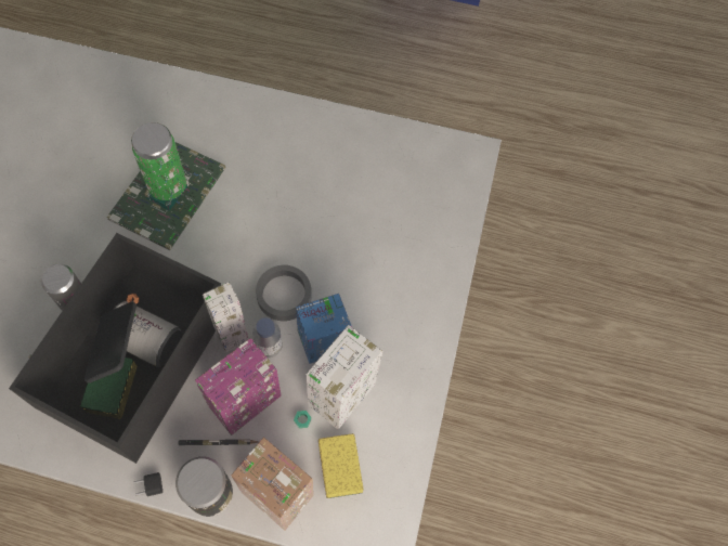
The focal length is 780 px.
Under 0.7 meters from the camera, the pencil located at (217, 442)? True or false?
False.
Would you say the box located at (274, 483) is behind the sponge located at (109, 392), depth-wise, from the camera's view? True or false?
False.
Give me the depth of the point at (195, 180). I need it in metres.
The point at (195, 180) sits about 1.45 meters away.
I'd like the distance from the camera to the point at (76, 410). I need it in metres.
It's 1.27 meters away.
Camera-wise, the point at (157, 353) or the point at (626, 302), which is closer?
The point at (157, 353) is closest.
